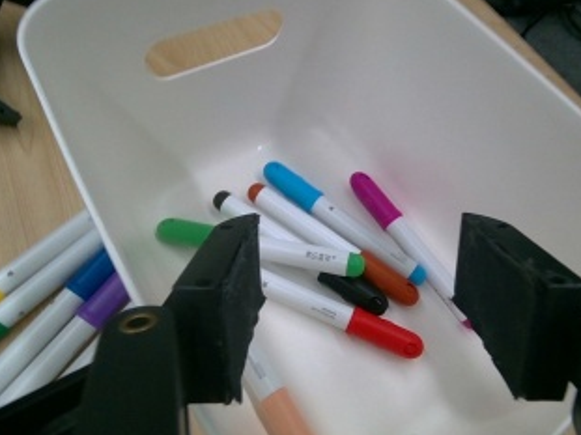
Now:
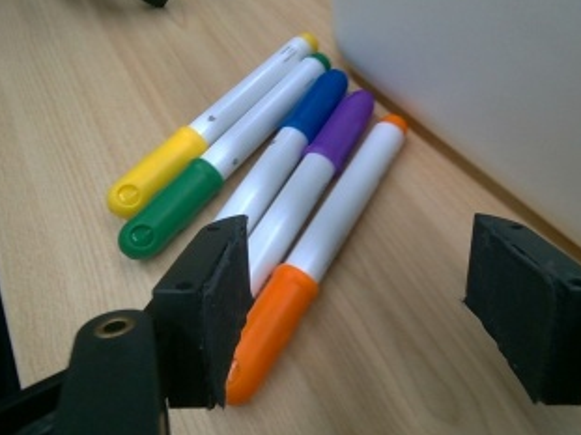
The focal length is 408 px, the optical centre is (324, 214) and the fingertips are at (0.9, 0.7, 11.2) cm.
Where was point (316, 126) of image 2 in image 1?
[92, 288]
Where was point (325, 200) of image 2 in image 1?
[75, 359]
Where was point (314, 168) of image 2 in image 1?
[77, 330]
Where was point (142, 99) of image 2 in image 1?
out of view
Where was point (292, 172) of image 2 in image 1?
[58, 332]
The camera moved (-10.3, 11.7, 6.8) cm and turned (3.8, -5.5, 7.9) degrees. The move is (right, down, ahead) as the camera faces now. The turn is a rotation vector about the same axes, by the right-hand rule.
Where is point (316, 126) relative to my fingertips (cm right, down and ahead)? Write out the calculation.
In image 1: (92, 288)
Lens distortion: small
Corrected for the turn = (92, 288) rotated by (-3.8, 5.5, -7.9) degrees = (151, 340)
Shift in y = 340 − 126 = 214 px
Pixels from centre = 340 − 214 = 126 px
Depth = (focal length × move down − pixels from centre × move ahead) / shift = (408 × 11.7 − 126 × 6.8) / 214 = (4773.6 − 856.8) / 214 = 3916.8 / 214 = 18.3 cm
Right of the camera = (x − centre x) × depth / focal length = (316 − 324) × 18.3 / 408 = -0.4 cm
Down from the camera = (y − centre y) × depth / focal length = (126 − 214) × 18.3 / 408 = -3.9 cm
Offset = (right, down, depth) − fingertips = (-0.4, -3.9, 18.3) − (0.9, 0.7, 11.2) = (-1.3, -4.6, 7.1) cm
Is that point where the fingertips would close? no
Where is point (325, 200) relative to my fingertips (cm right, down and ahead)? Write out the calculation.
In image 1: (75, 359)
Lens distortion: small
Corrected for the turn = (75, 359) rotated by (-3.8, 5.5, -7.9) degrees = (143, 412)
Shift in y = 412 − 200 = 212 px
Pixels from centre = 412 − 214 = 198 px
Depth = (focal length × move down − pixels from centre × move ahead) / shift = (408 × 11.7 − 198 × 6.8) / 212 = (4773.6 − 1346.4) / 212 = 3427.2 / 212 = 16.2 cm
Right of the camera = (x − centre x) × depth / focal length = (325 − 324) × 16.2 / 408 = 0.0 cm
Down from the camera = (y − centre y) × depth / focal length = (200 − 214) × 16.2 / 408 = -0.6 cm
Offset = (right, down, depth) − fingertips = (0.0, -0.6, 16.2) − (0.9, 0.7, 11.2) = (-0.9, -1.3, 5.0) cm
Is that point where the fingertips would close? no
